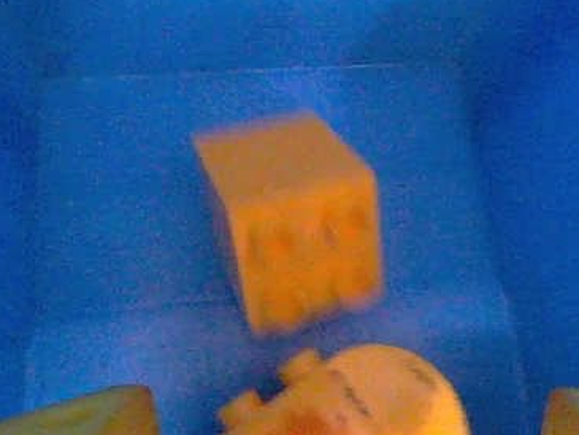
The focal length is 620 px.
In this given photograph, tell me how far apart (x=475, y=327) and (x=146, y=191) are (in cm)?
9.8

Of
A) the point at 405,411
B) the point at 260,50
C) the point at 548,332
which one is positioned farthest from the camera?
the point at 260,50

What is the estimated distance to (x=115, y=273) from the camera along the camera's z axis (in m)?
0.167

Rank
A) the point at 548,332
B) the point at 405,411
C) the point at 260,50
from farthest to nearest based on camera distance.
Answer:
the point at 260,50 → the point at 548,332 → the point at 405,411

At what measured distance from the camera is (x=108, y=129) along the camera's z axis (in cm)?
17.8

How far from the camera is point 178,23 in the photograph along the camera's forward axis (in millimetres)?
164

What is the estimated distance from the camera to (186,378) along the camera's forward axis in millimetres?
161

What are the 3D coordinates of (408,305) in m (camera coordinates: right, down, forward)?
(0.033, 0.024, 0.168)

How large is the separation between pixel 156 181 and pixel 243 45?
0.149ft

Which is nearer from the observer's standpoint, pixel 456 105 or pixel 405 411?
pixel 405 411

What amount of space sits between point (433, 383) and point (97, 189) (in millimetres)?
102

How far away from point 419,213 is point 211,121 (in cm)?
6.5

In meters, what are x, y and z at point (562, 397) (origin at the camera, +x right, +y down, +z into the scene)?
(0.038, 0.025, 0.084)

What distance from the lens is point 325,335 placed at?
0.165m

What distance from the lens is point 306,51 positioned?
0.595 feet

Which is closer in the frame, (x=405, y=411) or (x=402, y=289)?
(x=405, y=411)

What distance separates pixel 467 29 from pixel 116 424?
5.71 inches

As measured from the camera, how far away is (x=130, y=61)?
0.177 m

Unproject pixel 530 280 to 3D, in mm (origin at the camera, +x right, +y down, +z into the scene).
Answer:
(65, 17, 162)

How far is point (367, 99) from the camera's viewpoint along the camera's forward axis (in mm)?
184

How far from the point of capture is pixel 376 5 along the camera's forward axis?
0.538 feet

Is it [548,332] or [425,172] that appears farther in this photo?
[425,172]

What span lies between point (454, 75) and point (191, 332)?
0.357 ft
